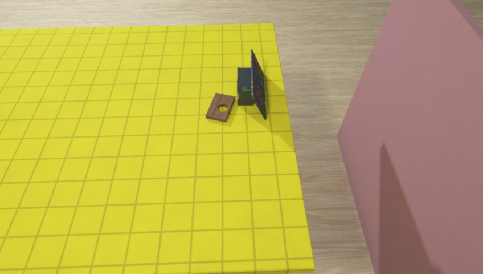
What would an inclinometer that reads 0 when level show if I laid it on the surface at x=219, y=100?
0°
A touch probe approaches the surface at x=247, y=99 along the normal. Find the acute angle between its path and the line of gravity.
90°
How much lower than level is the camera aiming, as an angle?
53°
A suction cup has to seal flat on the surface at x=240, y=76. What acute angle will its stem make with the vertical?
0°
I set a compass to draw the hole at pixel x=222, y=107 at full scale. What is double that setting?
2.5 cm
